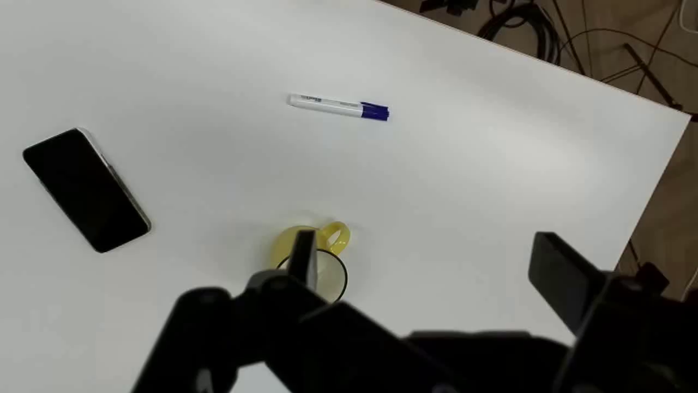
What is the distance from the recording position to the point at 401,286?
650mm

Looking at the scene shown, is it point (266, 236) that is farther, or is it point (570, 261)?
point (266, 236)

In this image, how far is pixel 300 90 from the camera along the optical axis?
1.656ft

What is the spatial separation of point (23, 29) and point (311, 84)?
30.6 cm

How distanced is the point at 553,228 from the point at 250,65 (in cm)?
55.0

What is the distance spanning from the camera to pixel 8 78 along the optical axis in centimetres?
42.8

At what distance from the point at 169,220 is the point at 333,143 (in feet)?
0.780

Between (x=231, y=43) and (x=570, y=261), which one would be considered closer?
(x=570, y=261)

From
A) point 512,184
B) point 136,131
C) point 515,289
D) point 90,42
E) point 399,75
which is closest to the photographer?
point 90,42

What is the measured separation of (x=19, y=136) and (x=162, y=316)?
0.932 ft

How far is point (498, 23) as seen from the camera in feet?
4.430

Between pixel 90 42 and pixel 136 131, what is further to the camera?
pixel 136 131

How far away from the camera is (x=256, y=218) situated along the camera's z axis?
0.550 meters

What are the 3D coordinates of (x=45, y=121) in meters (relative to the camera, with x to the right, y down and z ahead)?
(-0.343, -0.086, 0.450)

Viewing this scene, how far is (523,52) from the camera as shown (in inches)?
55.12

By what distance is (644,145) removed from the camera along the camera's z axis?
667mm

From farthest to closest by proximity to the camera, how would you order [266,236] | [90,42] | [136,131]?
[266,236] → [136,131] → [90,42]

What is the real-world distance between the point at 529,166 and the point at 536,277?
52.0cm

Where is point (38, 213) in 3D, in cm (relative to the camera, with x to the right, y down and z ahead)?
(-37.5, 1.7, 48.1)

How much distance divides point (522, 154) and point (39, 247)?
671 millimetres

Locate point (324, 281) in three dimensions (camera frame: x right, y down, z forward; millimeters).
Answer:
(-36, 114, 549)

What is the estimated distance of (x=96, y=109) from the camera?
458 millimetres

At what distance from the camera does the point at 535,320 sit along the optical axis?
0.747 meters
